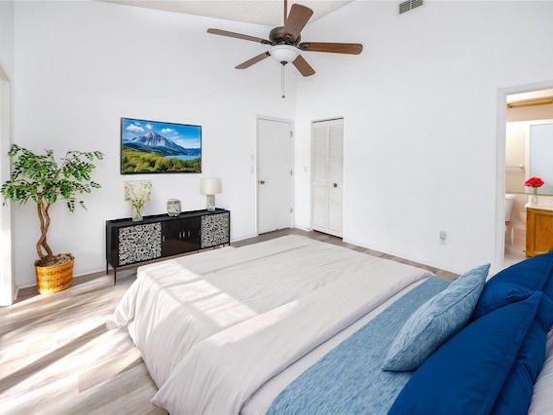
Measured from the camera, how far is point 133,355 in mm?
2142

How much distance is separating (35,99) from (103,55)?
935 millimetres

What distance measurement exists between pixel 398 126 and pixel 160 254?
11.7ft

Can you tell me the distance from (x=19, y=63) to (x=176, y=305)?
129 inches

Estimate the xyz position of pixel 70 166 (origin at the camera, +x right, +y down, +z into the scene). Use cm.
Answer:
(-213, -43, 322)

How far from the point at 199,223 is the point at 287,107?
2865 mm

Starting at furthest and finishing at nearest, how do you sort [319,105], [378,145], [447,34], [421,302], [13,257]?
1. [319,105]
2. [378,145]
3. [447,34]
4. [13,257]
5. [421,302]

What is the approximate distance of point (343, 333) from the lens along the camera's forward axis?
143cm

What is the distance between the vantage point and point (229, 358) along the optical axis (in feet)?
4.01

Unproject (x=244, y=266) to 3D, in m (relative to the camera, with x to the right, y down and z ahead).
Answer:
(-0.23, 0.43, 2.27)

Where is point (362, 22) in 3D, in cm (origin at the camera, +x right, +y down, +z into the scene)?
(128, -273, 456)

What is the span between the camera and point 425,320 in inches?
40.9

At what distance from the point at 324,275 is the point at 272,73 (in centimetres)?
438

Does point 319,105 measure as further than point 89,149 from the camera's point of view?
Yes

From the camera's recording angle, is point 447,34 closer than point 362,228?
Yes

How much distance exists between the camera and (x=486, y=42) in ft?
11.0

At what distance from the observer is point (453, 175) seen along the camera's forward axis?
12.2ft

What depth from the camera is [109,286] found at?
11.0 ft

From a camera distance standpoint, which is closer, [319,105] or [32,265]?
[32,265]

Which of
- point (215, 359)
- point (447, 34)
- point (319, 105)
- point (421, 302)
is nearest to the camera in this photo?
point (215, 359)

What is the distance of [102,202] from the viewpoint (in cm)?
383

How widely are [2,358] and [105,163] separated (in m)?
2.34

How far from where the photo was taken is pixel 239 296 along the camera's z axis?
1770 mm
